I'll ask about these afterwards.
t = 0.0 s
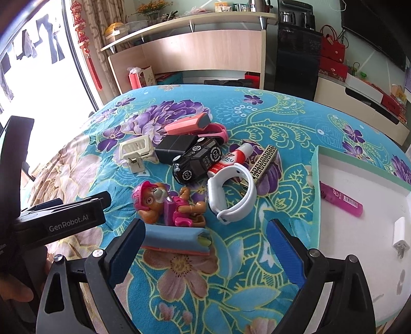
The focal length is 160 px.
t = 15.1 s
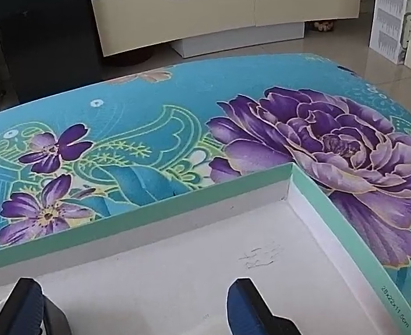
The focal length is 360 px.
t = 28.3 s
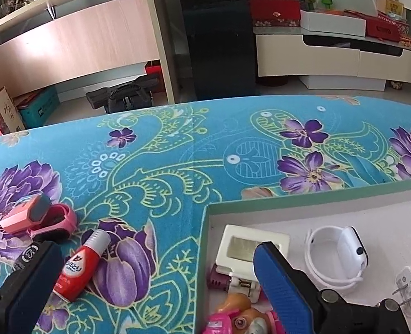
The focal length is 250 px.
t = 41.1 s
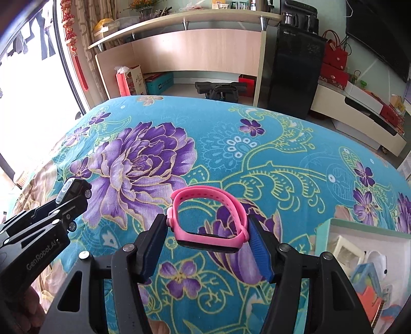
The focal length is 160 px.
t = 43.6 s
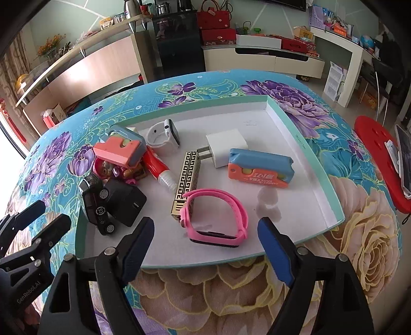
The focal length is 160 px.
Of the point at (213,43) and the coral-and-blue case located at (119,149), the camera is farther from the point at (213,43).
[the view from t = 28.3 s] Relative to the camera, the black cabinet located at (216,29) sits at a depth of 104.4cm.
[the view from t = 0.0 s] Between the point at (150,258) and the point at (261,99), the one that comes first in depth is the point at (150,258).
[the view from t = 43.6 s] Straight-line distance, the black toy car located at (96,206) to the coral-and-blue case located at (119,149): 7.0cm.
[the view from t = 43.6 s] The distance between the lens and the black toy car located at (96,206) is 12.9cm.
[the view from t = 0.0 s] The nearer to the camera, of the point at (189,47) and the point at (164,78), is the point at (189,47).
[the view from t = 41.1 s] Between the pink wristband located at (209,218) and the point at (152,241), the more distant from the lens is the pink wristband located at (209,218).
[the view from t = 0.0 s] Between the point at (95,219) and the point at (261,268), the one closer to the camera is the point at (95,219).
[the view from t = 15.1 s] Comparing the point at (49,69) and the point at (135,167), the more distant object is the point at (49,69).
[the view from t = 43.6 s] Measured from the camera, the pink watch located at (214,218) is 15.8cm away.
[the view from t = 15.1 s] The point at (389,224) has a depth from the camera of 22.4cm.
